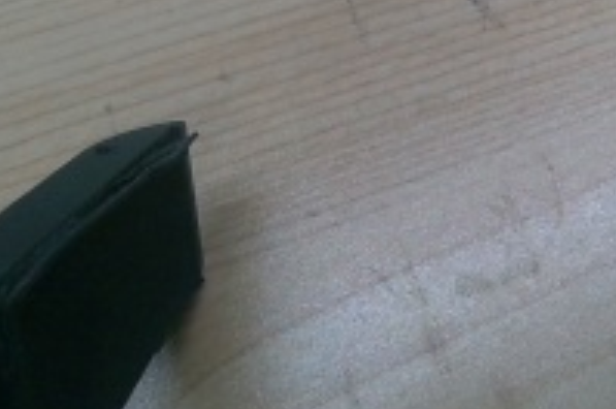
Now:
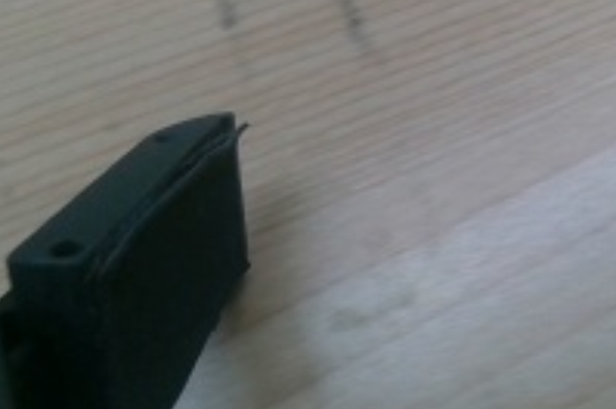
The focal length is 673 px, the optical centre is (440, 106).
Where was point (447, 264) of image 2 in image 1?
[575, 233]
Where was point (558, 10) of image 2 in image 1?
out of view
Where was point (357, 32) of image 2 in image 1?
out of view
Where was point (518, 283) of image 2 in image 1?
out of view
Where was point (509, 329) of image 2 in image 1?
out of view
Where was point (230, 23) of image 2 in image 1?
out of view
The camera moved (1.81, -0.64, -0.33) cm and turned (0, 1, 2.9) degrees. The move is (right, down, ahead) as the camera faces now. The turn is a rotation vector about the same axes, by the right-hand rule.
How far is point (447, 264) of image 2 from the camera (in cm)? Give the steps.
Same point in image 1: (575, 233)
Lens distortion: small
With the camera's turn undone = (575, 233) rotated by (0, -1, -2.9) degrees = (569, 226)
Parallax in x = 569 − 447 = 122 px
Pixels from centre = 569 − 440 = 129 px
Depth = (focal length × move right − pixels from centre × move ahead) ÷ parallax = (673 × 1.81 − 129 × (-0.33)) ÷ 122 = (1218.13 − (-42.57)) ÷ 122 = 1260.7 ÷ 122 = 10.3 cm
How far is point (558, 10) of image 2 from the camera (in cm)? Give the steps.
Same point in image 1: out of view, so can't triangulate
Depth by eye ≈ 12.3 cm
